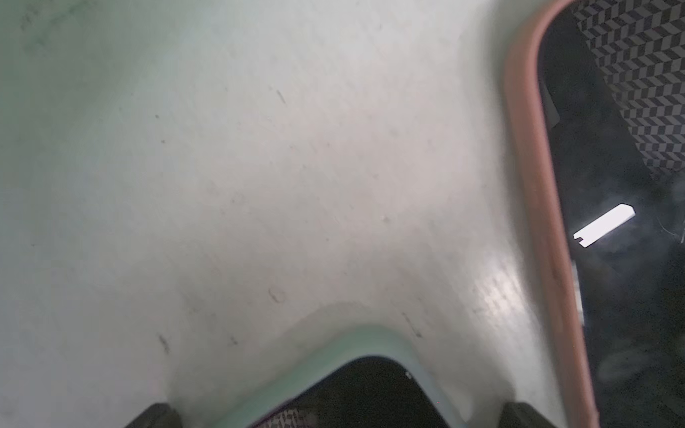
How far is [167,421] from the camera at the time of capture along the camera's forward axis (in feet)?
0.252

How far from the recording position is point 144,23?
0.233 feet

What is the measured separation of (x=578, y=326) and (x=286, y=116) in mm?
83

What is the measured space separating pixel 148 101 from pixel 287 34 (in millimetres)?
35

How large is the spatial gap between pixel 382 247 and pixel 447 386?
0.041 m

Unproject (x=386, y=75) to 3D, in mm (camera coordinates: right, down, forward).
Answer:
(10, -29, 77)

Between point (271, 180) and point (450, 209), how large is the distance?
1.72 inches

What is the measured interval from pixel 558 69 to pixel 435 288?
0.053m

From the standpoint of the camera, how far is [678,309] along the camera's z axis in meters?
0.089

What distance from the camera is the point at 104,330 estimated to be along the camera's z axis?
8.4cm

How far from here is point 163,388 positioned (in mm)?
89

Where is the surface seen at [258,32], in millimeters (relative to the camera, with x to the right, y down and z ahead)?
(-19, -38, 73)

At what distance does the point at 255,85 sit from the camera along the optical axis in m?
0.076

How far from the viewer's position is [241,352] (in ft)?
0.289

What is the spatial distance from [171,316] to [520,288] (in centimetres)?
9.0

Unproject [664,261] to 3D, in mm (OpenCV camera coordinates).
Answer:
(74, 10, 87)

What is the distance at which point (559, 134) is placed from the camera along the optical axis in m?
0.079

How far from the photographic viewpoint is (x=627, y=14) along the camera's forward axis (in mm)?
75
